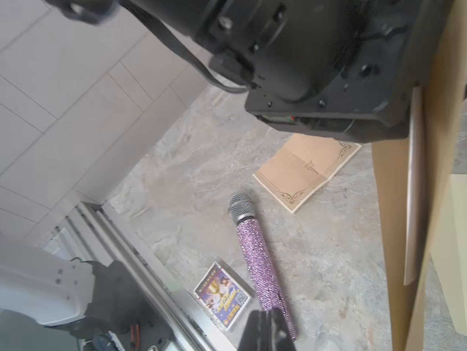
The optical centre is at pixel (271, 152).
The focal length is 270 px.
(1) Measured from the camera, what are the coordinates of the microphone along x forward, y left, z up? Please use metres.
Solution: 0.420, 0.004, -0.150
(2) I need the 3D location of the small card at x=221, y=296 in the camera's coordinate frame (x forward, y left, z up). What is it in metres?
Solution: 0.438, 0.069, -0.196
